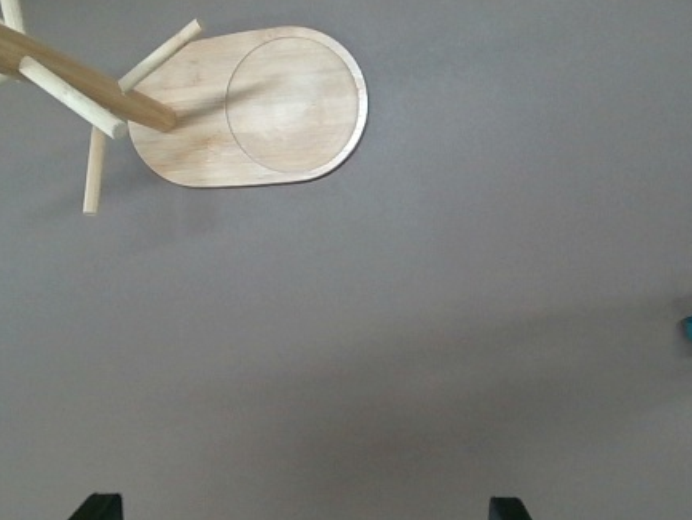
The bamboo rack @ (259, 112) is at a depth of 561 mm.
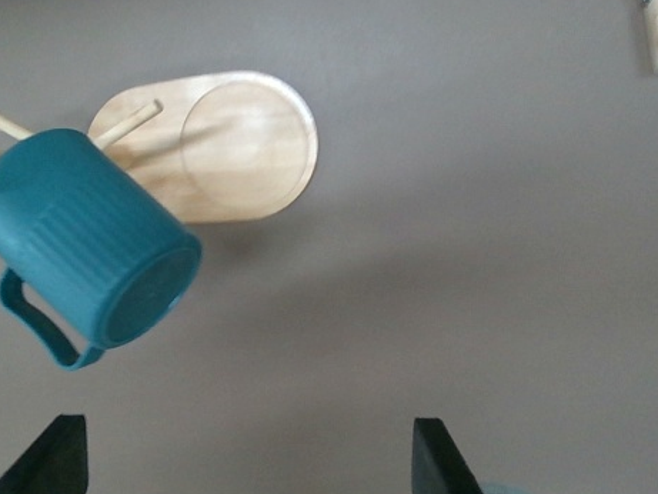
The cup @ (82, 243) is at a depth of 254 mm.
